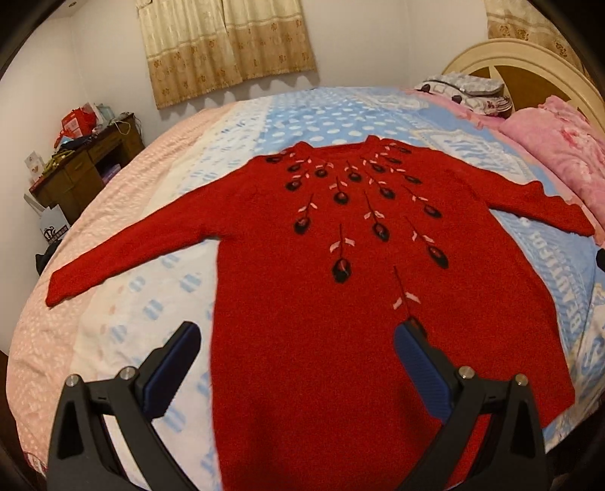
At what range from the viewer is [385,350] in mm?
155

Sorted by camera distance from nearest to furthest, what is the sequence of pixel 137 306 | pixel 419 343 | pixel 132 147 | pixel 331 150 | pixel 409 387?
1. pixel 419 343
2. pixel 409 387
3. pixel 137 306
4. pixel 331 150
5. pixel 132 147

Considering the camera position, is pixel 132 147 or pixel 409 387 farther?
pixel 132 147

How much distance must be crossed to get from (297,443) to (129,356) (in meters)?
0.184

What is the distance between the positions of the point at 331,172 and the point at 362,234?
0.152 meters

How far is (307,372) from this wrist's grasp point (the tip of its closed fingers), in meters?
0.056

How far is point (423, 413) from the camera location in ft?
0.384

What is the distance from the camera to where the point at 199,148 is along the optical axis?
548 mm

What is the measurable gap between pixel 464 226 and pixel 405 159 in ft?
0.583

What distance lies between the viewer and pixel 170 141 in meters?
0.674

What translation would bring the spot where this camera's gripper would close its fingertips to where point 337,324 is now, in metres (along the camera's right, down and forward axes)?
(0.033, 0.018, 0.045)

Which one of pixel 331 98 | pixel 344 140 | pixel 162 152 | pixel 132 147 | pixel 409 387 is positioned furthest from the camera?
pixel 132 147

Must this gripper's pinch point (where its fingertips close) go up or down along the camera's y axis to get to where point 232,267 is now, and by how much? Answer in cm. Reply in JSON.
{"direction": "up", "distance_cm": 2.4}

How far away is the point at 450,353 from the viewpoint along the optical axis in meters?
0.140

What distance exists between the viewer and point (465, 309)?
0.161 meters

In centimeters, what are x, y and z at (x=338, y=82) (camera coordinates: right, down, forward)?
(39.3, -161.4, 165.1)

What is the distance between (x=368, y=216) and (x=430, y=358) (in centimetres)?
20.5

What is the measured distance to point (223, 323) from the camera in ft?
0.629

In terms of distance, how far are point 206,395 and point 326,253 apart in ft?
0.562

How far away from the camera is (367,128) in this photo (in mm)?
472

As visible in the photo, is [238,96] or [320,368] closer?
[320,368]

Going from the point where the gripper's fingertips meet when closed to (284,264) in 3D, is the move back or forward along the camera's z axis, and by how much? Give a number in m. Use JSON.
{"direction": "forward", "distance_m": 0.095}

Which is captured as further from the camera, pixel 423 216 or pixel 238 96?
pixel 238 96

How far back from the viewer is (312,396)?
14.3cm

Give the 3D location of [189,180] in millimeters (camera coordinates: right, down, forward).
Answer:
(-218, -157, 419)

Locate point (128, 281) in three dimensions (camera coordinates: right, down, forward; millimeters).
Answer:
(-223, 32, 249)

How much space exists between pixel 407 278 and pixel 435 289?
1.12 inches
